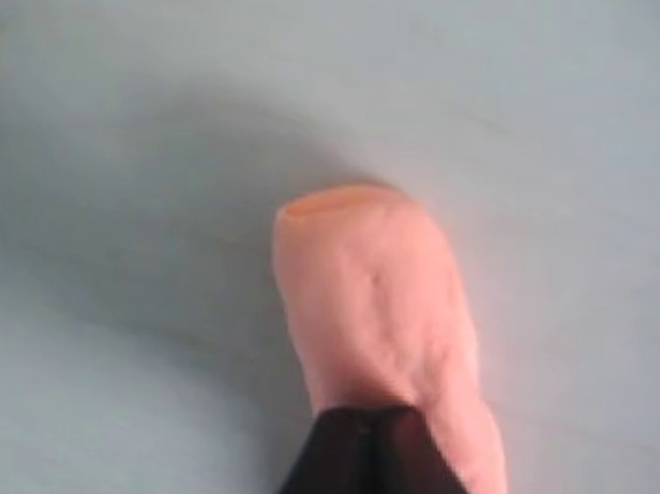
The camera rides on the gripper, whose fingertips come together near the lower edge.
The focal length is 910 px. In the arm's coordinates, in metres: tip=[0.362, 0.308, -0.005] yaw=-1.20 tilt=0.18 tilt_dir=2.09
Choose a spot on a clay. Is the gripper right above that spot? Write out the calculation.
Clay: at (363, 359)
Where the gripper would land: (390, 416)
Error right in the image ≈ -0.002 m
Error up in the image ≈ 0.017 m
Image right, in the arm's axes = (cos(yaw), sin(yaw)) = (cos(-1.20), sin(-1.20)) = (0.362, -0.932)
Image up, in the arm's axes = (-sin(yaw), cos(yaw)) = (0.932, 0.362)
Move = error right * image right + error up * image up = -0.002 * (0.362, -0.932) + 0.017 * (0.932, 0.362) = (0.015, 0.008) m
Target = tip + move = (0.362, 0.308) + (0.015, 0.008) = (0.377, 0.316) m
Length of the move = sqrt(0.015^2 + 0.008^2) = 0.017 m
Lined up (within 0.02 m)? 0.017 < 0.02, so yes
